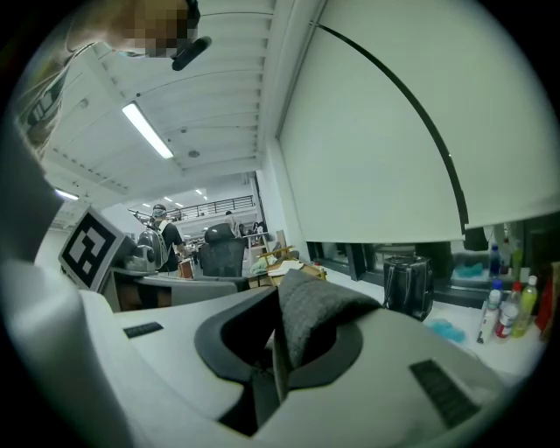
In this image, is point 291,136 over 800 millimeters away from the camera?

yes

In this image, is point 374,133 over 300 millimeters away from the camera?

yes

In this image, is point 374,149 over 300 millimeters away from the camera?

yes

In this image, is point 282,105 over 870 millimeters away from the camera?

yes

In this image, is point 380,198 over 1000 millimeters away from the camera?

no

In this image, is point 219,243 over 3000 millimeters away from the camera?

no

